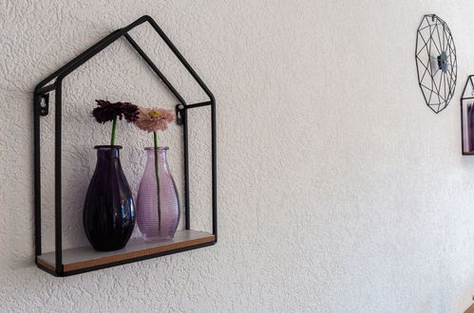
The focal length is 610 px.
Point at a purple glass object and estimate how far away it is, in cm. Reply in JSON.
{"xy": [108, 203], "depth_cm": 84.8}
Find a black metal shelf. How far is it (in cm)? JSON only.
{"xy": [136, 245], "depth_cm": 90.0}
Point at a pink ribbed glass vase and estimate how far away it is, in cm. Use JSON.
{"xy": [148, 199], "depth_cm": 91.9}
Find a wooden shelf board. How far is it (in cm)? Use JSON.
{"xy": [124, 253], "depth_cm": 84.7}
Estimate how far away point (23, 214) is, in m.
0.841
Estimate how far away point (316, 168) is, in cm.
135.6
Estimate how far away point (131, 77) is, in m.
0.965
